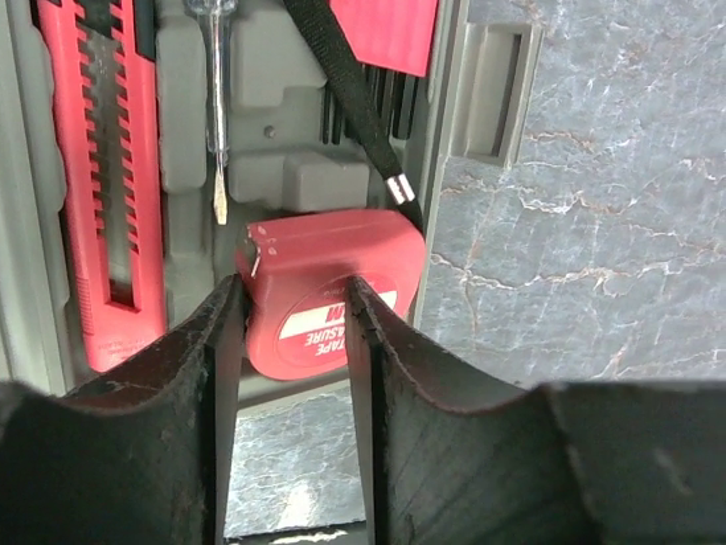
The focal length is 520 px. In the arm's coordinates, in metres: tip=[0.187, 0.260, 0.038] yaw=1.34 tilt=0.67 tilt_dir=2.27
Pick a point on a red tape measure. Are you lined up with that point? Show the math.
Red tape measure: at (329, 254)
Going straight down, the gripper lands at: (293, 290)
Error right in the image ≈ 0.007 m
Error up in the image ≈ 0.013 m
Image right, in the arm's axes = (cos(yaw), sin(yaw)) = (cos(1.34), sin(1.34)) = (0.229, 0.973)
Image up, in the arm's axes = (-sin(yaw), cos(yaw)) = (-0.973, 0.229)
Move = error right × image right + error up × image up = 0.007 × (0.229, 0.973) + 0.013 × (-0.973, 0.229) = (-0.011, 0.010) m
Target = tip + move = (0.187, 0.260) + (-0.011, 0.010) = (0.176, 0.270) m
Length of the move = √((-0.011)² + 0.010²) = 0.015 m
Lined up (within 0.02 m)? 0.015 < 0.02, so yes
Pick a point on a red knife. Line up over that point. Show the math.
Red knife: at (98, 109)
Going straight down, the gripper lands at: (293, 290)
Error right in the image ≈ -0.045 m
Error up in the image ≈ 0.053 m
Image right, in the arm's axes = (cos(yaw), sin(yaw)) = (cos(1.34), sin(1.34)) = (0.229, 0.973)
Image up, in the arm's axes = (-sin(yaw), cos(yaw)) = (-0.973, 0.229)
Move = error right × image right + error up × image up = -0.045 × (0.229, 0.973) + 0.053 × (-0.973, 0.229) = (-0.062, -0.032) m
Target = tip + move = (0.187, 0.260) + (-0.062, -0.032) = (0.125, 0.228) m
Length of the move = √((-0.062)² + (-0.032)²) = 0.070 m
Lined up to begin with (within 0.02 m)? 0.070 ≥ 0.02, so no
